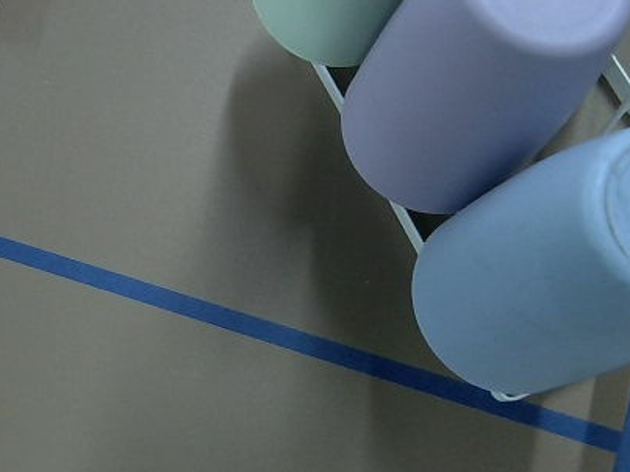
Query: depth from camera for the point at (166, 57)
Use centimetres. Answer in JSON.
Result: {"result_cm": 38.2}
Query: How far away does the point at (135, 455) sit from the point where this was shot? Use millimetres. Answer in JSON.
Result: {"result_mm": 332}
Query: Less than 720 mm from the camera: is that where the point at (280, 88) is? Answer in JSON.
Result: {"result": true}
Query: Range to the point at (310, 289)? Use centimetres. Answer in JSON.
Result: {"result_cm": 35.5}
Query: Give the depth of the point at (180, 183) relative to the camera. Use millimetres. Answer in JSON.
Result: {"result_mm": 365}
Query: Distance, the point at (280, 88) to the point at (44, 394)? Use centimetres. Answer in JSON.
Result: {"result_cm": 19.6}
